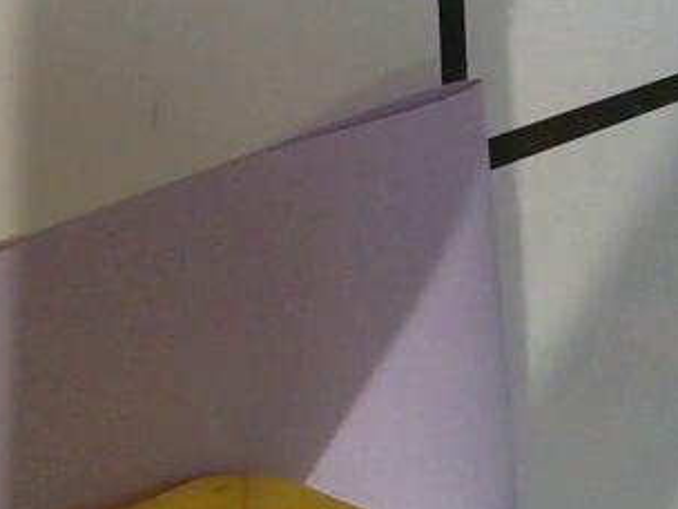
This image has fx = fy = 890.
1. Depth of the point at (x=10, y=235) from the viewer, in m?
around 0.071m
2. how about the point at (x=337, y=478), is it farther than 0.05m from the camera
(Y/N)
Y
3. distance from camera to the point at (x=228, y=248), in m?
around 0.086m
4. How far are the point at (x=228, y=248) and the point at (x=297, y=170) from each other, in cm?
around 1.1cm
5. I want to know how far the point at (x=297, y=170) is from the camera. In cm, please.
around 8.8cm
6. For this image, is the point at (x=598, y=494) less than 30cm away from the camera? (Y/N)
Y
